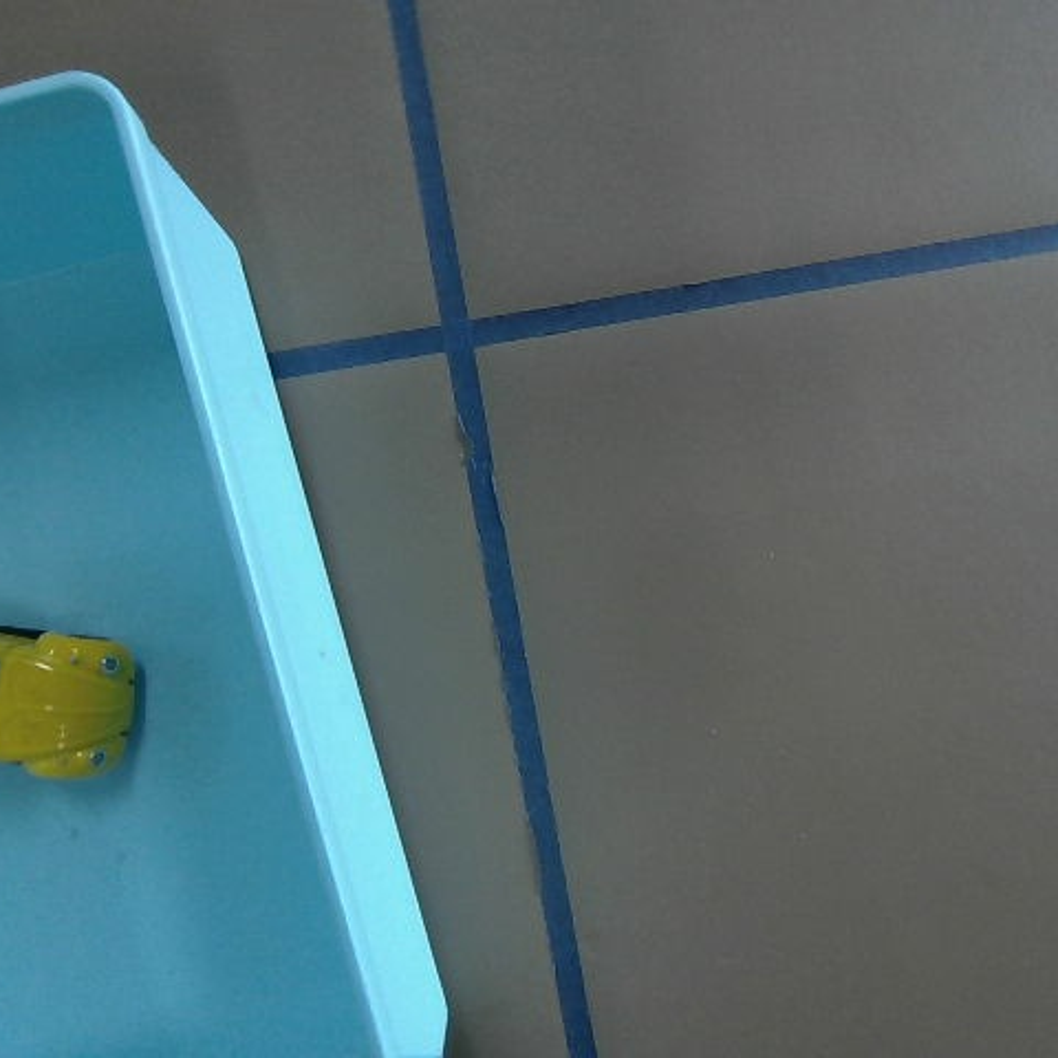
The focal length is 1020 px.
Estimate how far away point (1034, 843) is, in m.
0.387
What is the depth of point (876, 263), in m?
0.387
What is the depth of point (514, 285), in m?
0.378
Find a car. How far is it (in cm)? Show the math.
Pixel: (49, 704)
Endpoints: (39, 777), (55, 633)
Size in the image = sqrt((55 - 39)**2 + (777 - 633)**2) = 145 px
Actual size ~ 4.8 cm
Depth = focal length * actual size / size in the image = 1020 * 4.8 / 145 = 33.8 cm
